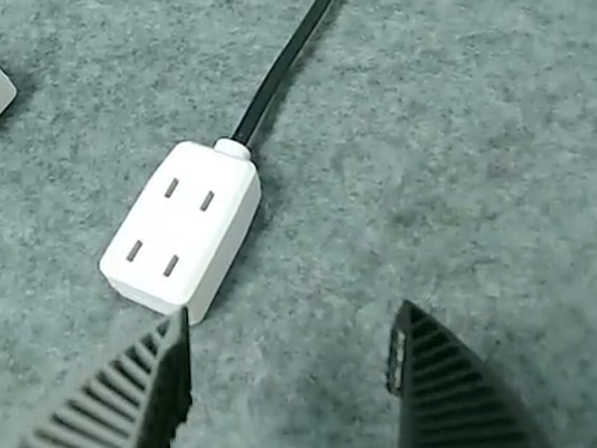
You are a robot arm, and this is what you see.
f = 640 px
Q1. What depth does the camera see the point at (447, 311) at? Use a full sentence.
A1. The camera is separated from the point at (447, 311) by 18.1 cm.

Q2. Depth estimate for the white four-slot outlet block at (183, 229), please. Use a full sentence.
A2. The camera sees the white four-slot outlet block at (183, 229) at a depth of 16.8 cm.

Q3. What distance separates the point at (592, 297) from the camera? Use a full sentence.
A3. Looking through the camera, the point at (592, 297) is about 18.2 cm away.

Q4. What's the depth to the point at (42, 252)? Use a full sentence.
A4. The z-distance from the camera to the point at (42, 252) is 18.9 cm.

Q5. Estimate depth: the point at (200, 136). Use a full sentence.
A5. Looking through the camera, the point at (200, 136) is about 20.2 cm away.

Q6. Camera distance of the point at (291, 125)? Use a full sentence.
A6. The z-distance from the camera to the point at (291, 125) is 19.9 cm.

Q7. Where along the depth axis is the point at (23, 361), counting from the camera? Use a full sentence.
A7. The distance between the lens and the point at (23, 361) is 17.8 cm.

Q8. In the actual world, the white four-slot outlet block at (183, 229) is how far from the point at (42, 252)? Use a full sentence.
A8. Between the white four-slot outlet block at (183, 229) and the point at (42, 252), the distance is 5.2 cm.

